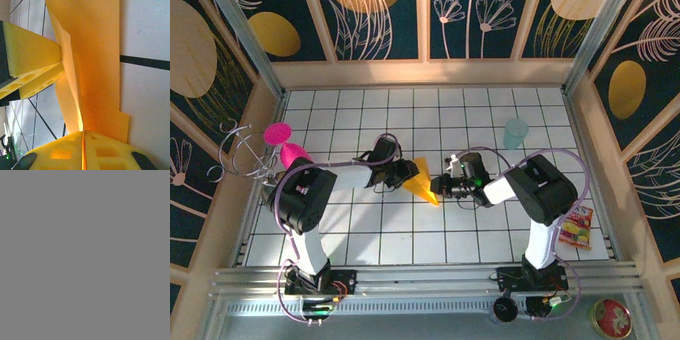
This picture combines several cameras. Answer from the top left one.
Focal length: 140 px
Prompt: What planar move lines the claw up with the green light at [7, 157], no forward motion, in m? Tell me briefly.
Response: It needs 0.213 metres to the left and 0.291 metres down.

Prompt: What is the remaining forward travel for the fingers to reach the green light at [7, 157], in m? Tell me briefly.
Response: The green light at [7, 157]: 0.198 metres.

